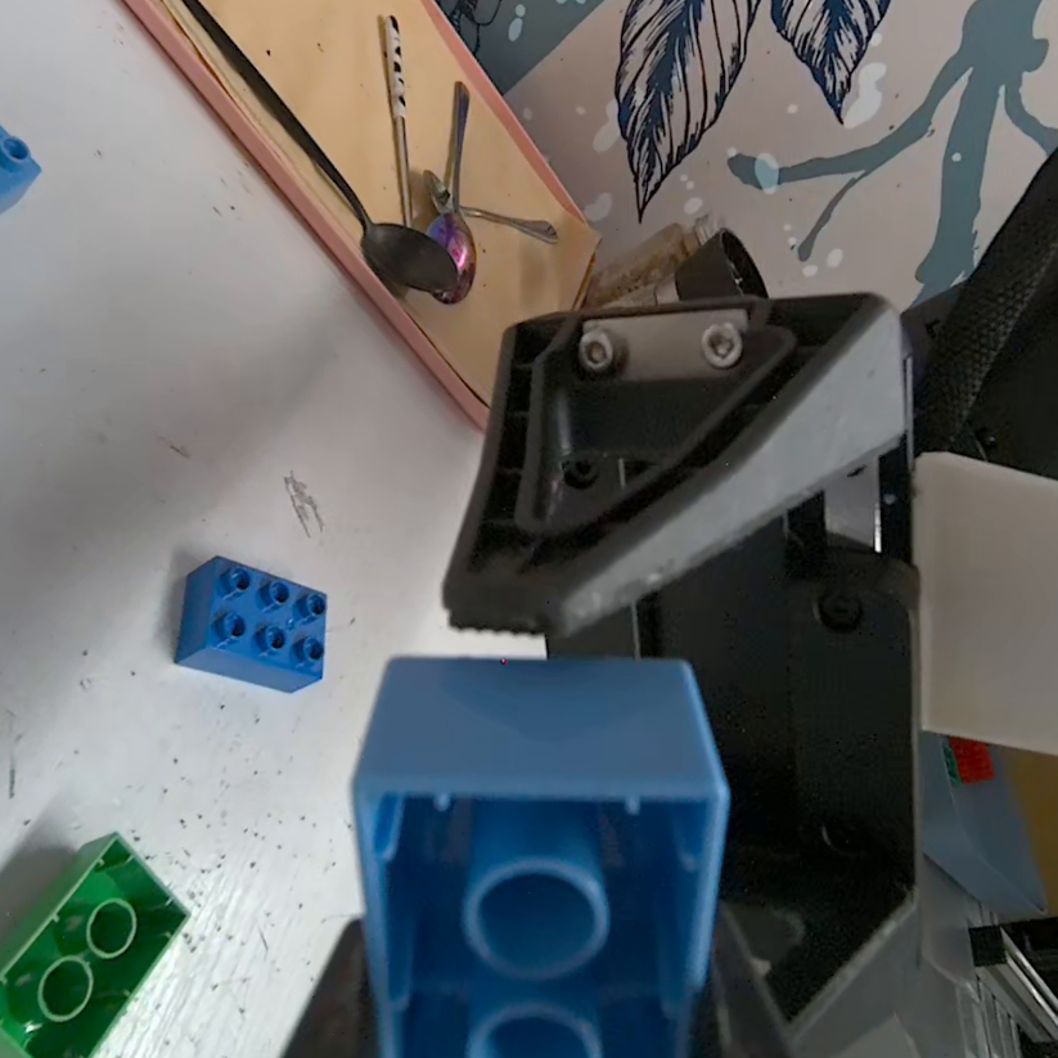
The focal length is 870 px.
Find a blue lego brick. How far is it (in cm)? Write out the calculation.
Position in the image: (256, 622)
Edge pixels: (184, 606), (324, 642)
Apparent size = sqrt((324 - 184)^2 + (642 - 606)^2) = 145 px
Actual size ≈ 5.0 cm
Distance = focal length * actual size / apparent size = 870 * 5.0 / 145 = 30.0 cm
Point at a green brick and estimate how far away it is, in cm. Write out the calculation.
Position in the image: (43, 1003)
Edge pixels: (20, 925), (124, 1008)
Apparent size = sqrt((124 - 20)^2 + (1008 - 925)^2) = 133 px
Actual size ≈ 3.4 cm
Distance = focal length * actual size / apparent size = 870 * 3.4 / 133 = 22.2 cm
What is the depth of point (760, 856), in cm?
15.5
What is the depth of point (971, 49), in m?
0.586
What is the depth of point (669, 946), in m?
0.075
